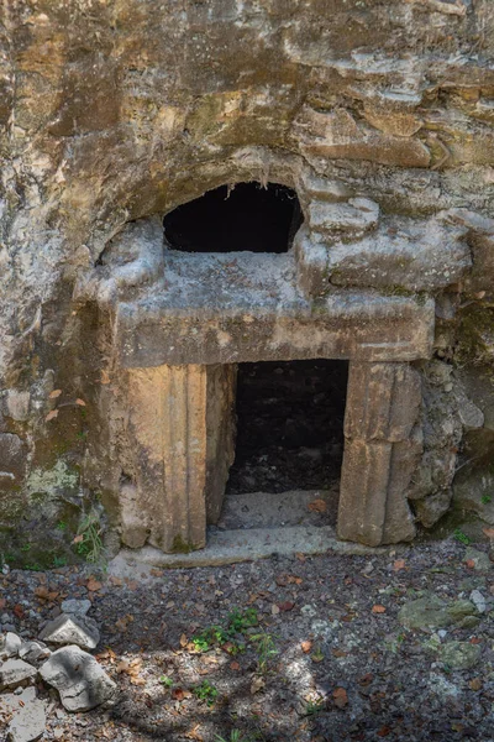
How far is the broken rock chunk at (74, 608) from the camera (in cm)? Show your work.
Opposite edges: (60, 606), (91, 607)
True span ≈ 18.0 cm
Apparent span = sqrt((91 - 60)^2 + (607 - 606)^2) = 31 px
Focal length ≈ 990 px
Depth = focal length * true span / apparent span = 990 * 18.0 / 31 = 574.8 cm
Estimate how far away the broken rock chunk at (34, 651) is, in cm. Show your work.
Opposite edges: (18, 652), (50, 652)
True span ≈ 17.6 cm
Apparent span = 50 - 18 = 32 px
Depth = focal length * true span / apparent span = 990 * 17.6 / 32 = 544.5 cm
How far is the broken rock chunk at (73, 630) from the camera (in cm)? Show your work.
Opposite edges: (42, 630), (99, 640)
True span ≈ 32.9 cm
Apparent span = sqrt((99 - 42)^2 + (640 - 630)^2) = 58 px
Depth = focal length * true span / apparent span = 990 * 32.9 / 58 = 561.6 cm
